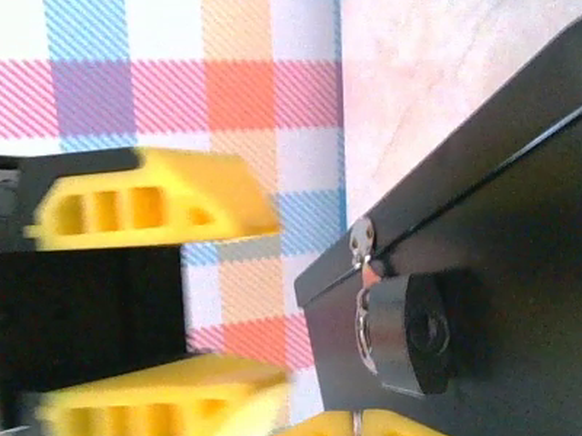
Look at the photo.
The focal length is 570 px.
1. How far would I have to move to get from the small grey padlock at 399,333 to pixel 172,143 in a straight line?
A. 13.9cm B. 134.4cm C. 63.0cm D. 29.6cm
C
2. How far from the camera would you say the small grey padlock at 399,333 is?
A. 3.3cm B. 14.6cm C. 30.9cm D. 6.9cm
B
3. Tell me how far it is between pixel 262,384 and pixel 569,221.
A. 37.3cm B. 17.3cm C. 3.7cm D. 8.0cm
D
